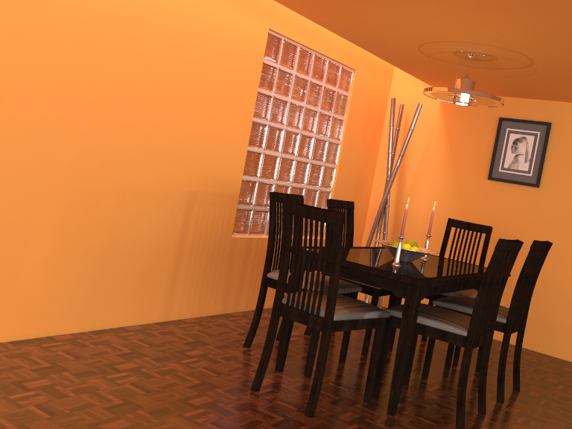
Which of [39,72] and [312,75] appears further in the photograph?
[312,75]

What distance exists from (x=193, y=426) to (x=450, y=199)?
10.3ft

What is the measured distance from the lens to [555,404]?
3351 mm

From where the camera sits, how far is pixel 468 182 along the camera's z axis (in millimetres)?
4834

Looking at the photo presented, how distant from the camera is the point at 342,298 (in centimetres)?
287

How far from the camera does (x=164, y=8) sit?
10.4ft

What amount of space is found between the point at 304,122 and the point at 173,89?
1.23 m

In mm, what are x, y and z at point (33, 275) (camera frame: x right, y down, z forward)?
(-1083, 259, 2852)

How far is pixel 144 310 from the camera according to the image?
11.3 ft

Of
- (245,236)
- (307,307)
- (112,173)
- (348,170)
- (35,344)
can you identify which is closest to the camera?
(307,307)

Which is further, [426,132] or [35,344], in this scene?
[426,132]

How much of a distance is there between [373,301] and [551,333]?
1623 mm

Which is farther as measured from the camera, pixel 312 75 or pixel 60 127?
pixel 312 75

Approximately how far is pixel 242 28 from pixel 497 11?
149 centimetres

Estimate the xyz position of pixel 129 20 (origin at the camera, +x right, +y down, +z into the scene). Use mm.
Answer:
(-718, -888, 3003)

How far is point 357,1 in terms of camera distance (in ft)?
9.55

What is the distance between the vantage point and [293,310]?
8.82 feet

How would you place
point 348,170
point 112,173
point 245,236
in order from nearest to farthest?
point 112,173 < point 245,236 < point 348,170

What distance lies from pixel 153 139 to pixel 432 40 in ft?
4.98

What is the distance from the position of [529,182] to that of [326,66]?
1.63 meters

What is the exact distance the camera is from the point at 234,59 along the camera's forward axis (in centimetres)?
364

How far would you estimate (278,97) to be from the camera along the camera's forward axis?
4.06 metres

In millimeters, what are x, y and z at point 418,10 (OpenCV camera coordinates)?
(580, -898, 2866)
